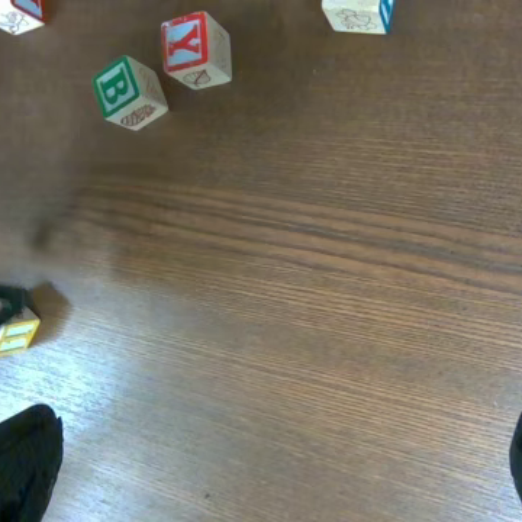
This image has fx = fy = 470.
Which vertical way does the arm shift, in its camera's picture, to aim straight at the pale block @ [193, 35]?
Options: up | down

up

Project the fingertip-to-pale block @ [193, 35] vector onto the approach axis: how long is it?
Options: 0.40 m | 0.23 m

0.23 m

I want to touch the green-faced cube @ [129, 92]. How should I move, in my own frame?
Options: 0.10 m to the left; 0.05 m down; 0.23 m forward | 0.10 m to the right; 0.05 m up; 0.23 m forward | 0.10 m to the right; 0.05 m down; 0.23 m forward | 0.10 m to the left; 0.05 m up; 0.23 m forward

0.10 m to the left; 0.05 m up; 0.23 m forward

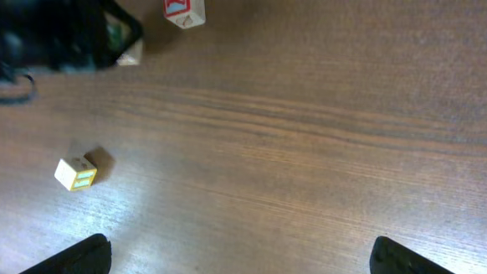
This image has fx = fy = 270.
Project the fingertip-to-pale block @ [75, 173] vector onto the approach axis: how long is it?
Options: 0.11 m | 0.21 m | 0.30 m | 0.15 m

0.21 m

